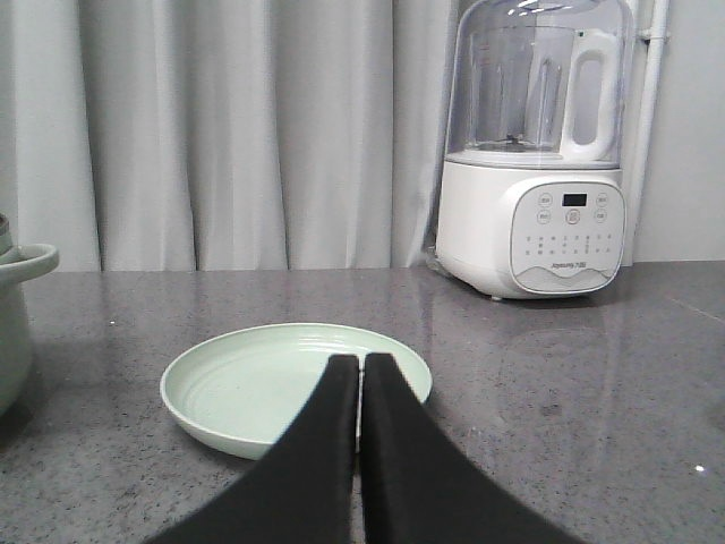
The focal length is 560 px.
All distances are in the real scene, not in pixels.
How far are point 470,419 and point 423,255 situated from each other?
44.8 cm

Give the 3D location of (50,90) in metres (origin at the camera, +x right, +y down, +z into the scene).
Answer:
(-0.395, -0.207, 0.714)

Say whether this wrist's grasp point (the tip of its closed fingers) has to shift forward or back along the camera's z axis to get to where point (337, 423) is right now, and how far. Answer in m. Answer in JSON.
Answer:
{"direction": "back", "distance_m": 0.033}

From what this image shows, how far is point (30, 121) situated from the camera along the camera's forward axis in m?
0.72

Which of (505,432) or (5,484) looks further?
(505,432)

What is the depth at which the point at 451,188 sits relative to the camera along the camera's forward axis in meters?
0.74

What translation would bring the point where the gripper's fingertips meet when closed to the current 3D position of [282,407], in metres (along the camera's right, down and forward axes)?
(-0.061, 0.084, 0.300)

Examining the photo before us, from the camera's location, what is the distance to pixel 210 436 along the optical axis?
1.143 ft

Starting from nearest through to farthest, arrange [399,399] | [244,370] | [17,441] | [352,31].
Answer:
1. [399,399]
2. [17,441]
3. [244,370]
4. [352,31]

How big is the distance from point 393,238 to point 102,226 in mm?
413

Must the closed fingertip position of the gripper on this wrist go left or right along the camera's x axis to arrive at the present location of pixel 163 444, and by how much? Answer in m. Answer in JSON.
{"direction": "left", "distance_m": 0.134}

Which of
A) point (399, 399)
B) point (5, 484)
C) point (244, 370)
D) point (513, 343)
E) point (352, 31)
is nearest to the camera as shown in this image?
point (399, 399)

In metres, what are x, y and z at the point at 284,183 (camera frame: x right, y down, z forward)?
(-0.114, -0.103, 0.810)

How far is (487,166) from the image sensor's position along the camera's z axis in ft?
2.21

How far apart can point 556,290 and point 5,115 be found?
73.1 cm

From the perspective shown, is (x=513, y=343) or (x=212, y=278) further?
(x=212, y=278)

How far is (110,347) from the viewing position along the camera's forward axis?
53.5cm

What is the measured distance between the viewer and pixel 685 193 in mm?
925

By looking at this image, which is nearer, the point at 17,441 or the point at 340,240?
the point at 17,441

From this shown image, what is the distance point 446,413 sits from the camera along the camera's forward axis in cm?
43.3

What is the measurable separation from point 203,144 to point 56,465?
1.675ft

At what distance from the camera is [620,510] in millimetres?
330

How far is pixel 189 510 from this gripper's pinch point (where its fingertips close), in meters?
0.25

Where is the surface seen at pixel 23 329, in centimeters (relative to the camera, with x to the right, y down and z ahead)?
(-24.2, 5.3, 40.2)

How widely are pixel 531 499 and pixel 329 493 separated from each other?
313 mm

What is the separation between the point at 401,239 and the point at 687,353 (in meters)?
0.41

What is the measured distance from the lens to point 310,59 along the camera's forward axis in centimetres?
77.8
